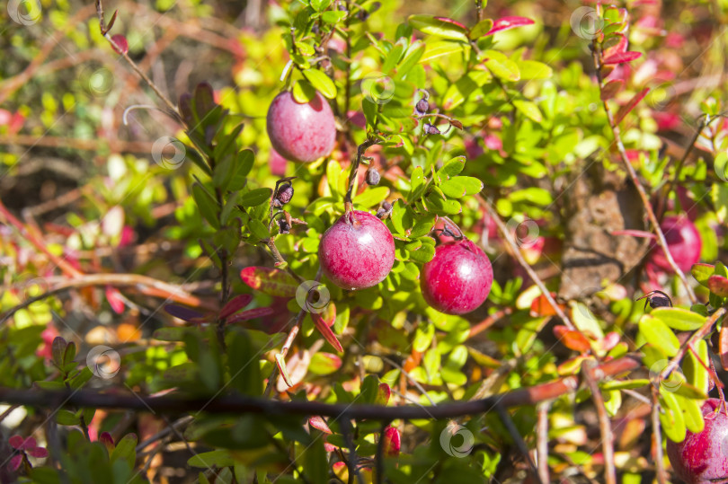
From the viewpoint of this photo, the ripening cranberry @ column 357, row 250 is 13.7 cm away.
Seen from the camera, of the point at column 269, row 411 and the green leaf @ column 439, row 27 the further one is the green leaf @ column 439, row 27.
Looking through the camera, the red-tinged leaf @ column 270, row 281 is about 15.5 cm away.
The vector from the ripening cranberry @ column 357, row 250 to the green leaf @ column 439, row 27 has a length of 6.3 cm.
From the viewpoint of this photo, the point at column 324, row 317 is 15.7 cm away.
From the viewpoint of this photo, the point at column 324, row 127 is 15.9 cm away.
From the viewpoint of this photo, the point at column 382, row 250 is 13.9 cm away.
The point at column 269, row 411 lies at a distance from the red-tinged leaf @ column 270, row 281 of about 4.7 cm.
